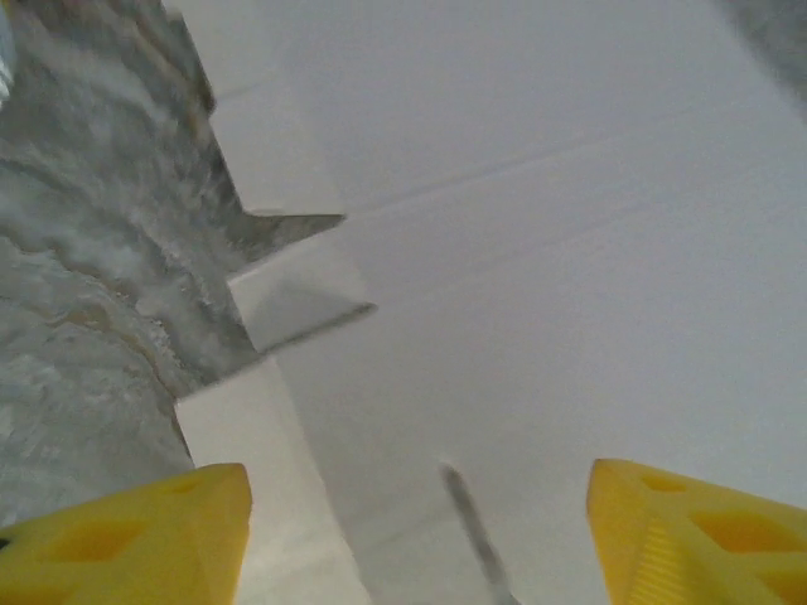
Which way is the white sheet at x=542, y=227 from the fingertips, left or right, and how far, in inches? Tell me briefly. Answer: Looks like 2.1 inches right.
At what distance from the camera does the white sheet at x=542, y=227 appear, in inches? Tell me briefly. Answer: Close to 8.3 inches.
